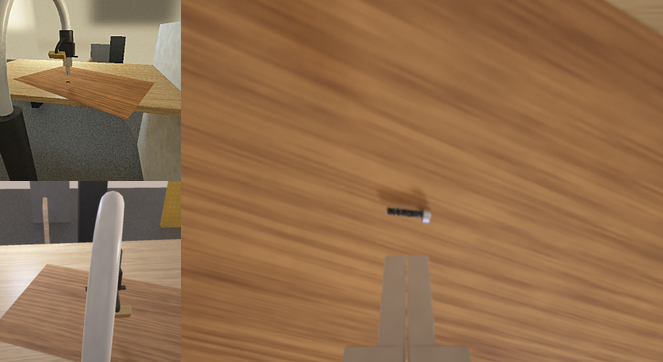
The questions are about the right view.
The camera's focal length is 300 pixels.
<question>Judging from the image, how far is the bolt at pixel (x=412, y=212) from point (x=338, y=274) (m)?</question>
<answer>Close to 0.078 metres.</answer>
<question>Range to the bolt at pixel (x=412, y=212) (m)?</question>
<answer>Maybe 0.179 metres.</answer>
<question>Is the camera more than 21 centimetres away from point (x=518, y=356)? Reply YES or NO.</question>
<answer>YES</answer>
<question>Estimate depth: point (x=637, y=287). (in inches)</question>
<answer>It's about 9.3 inches away.</answer>
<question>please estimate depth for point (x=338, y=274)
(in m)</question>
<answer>0.211 metres from the camera.</answer>
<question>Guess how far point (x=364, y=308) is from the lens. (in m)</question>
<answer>0.232 metres, roughly.</answer>
